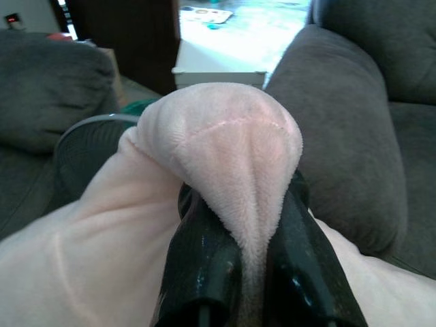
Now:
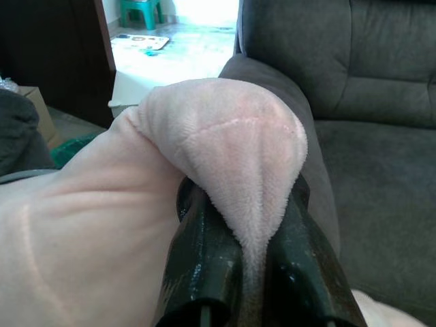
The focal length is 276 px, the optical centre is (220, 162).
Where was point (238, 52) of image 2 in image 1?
[310, 22]
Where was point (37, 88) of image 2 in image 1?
[112, 49]
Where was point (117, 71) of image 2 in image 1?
[182, 40]
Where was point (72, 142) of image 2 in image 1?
[137, 104]
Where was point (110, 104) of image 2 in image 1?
[173, 71]
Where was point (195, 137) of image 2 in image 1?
moved
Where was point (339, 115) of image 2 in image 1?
[418, 97]
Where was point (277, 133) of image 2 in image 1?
moved
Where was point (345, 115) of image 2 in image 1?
[424, 98]
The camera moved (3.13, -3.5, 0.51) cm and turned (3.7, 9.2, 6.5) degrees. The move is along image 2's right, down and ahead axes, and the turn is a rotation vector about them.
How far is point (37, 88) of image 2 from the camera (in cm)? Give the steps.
In image 1: (112, 49)
Lens distortion: small
With the camera's turn undone = (112, 49) rotated by (-3.7, -9.2, -6.5) degrees = (48, 77)
Disparity in x = 48 - 37 = 11 px
Pixels from centre = 48 - 220 = -172 px
Depth = (focal length × move right - pixels from centre × move ahead) / disparity = (276 × 3.13 - (-172) × 0.51) / 11 = (863.88 - (-87.72)) / 11 = 951.6 / 11 = 86.5 cm
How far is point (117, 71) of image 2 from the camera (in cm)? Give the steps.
In image 1: (182, 40)
Lens distortion: small
With the camera's turn undone = (182, 40) rotated by (-3.7, -9.2, -6.5) degrees = (124, 64)
Disparity in x = 124 - 117 = 7 px, too small to triangulate
Depth ≈ 112.3 cm
